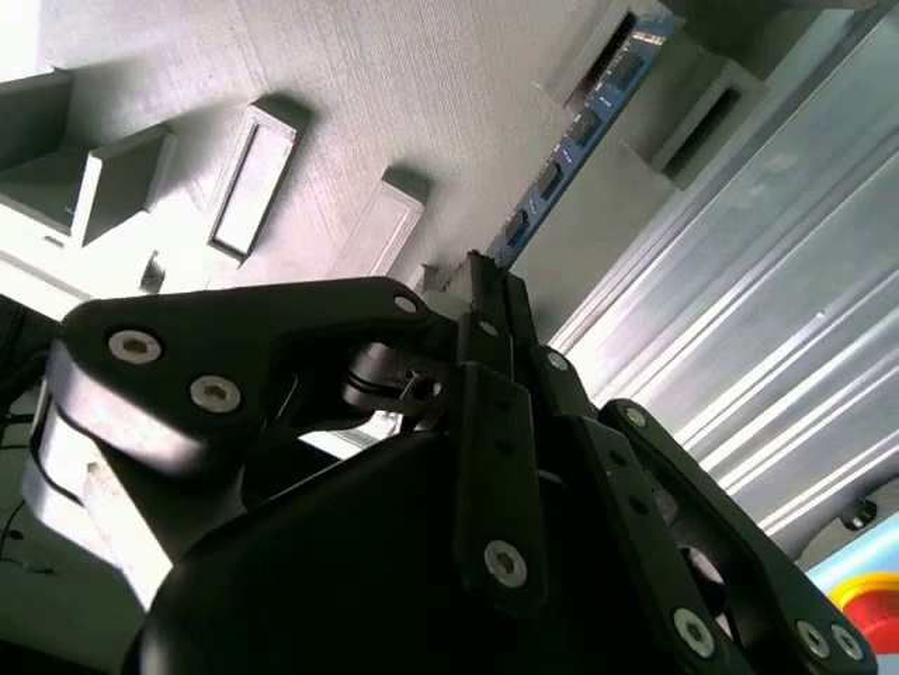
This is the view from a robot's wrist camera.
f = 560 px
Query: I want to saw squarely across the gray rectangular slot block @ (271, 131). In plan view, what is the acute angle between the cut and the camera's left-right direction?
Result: 29 degrees
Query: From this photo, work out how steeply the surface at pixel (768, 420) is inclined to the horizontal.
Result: 0 degrees
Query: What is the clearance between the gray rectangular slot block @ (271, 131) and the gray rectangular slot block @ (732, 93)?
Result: 10.5 centimetres
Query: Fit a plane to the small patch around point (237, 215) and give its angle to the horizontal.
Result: 3 degrees
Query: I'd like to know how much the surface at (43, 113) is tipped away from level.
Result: 86 degrees
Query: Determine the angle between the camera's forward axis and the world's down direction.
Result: 32 degrees
